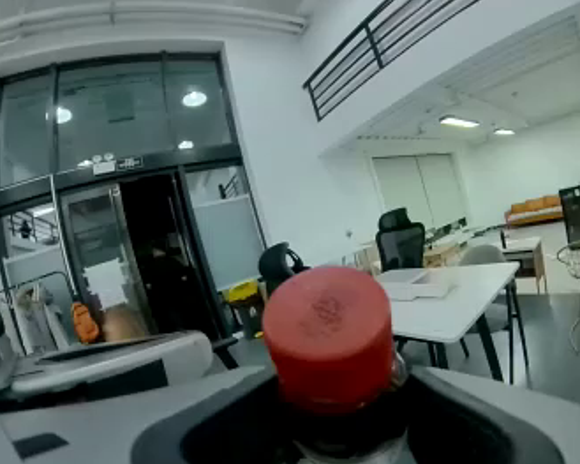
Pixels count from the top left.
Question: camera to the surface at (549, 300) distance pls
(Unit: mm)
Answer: 1558

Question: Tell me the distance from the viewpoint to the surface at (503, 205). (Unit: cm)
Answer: 553.9

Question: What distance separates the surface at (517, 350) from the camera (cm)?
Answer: 126.5

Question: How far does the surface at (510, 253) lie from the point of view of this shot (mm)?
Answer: 1918

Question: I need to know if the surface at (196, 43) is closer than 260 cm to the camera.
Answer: Nope

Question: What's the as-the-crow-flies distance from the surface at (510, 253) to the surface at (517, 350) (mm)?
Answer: 1046

